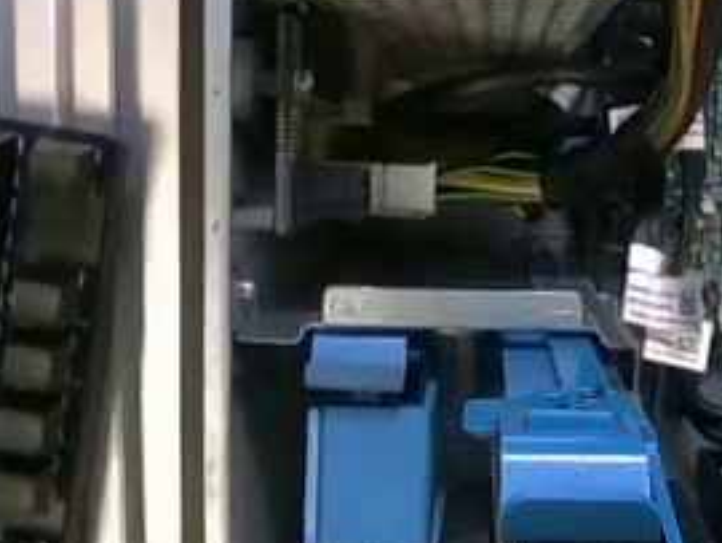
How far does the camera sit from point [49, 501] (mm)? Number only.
338
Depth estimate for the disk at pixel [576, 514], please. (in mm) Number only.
124
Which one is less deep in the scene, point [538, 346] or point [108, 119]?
point [538, 346]
